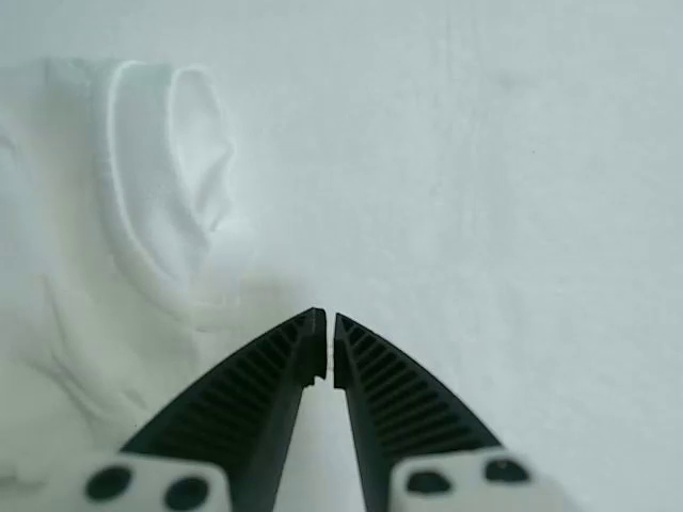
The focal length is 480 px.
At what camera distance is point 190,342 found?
5.77 inches

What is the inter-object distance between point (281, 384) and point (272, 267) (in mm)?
54

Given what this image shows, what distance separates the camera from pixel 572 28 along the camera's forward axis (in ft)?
0.52

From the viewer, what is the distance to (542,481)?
0.08 meters

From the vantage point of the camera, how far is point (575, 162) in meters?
0.15

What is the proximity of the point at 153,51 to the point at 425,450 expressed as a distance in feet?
0.47

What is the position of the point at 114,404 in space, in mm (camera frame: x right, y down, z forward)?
(-69, 43, 140)

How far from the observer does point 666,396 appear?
14.9 centimetres

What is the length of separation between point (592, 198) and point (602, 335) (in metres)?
0.04

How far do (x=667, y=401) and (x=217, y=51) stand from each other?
0.18 metres

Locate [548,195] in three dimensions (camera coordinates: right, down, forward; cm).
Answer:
(6.2, -1.9, 15.3)

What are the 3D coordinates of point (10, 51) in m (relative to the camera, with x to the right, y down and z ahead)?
(-0.109, -0.065, 0.152)

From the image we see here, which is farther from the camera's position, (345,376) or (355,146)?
(355,146)

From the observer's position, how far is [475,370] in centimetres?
14.8

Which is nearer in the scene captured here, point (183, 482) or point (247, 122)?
point (183, 482)

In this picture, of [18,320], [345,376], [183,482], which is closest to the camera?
[183,482]

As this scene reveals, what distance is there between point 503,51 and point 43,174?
5.90 inches

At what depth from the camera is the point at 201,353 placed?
0.15m

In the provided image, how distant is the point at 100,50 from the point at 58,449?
0.12 metres

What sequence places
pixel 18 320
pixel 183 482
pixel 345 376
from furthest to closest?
pixel 18 320, pixel 345 376, pixel 183 482

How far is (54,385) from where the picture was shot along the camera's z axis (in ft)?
0.47

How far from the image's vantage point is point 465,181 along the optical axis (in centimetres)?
15.3
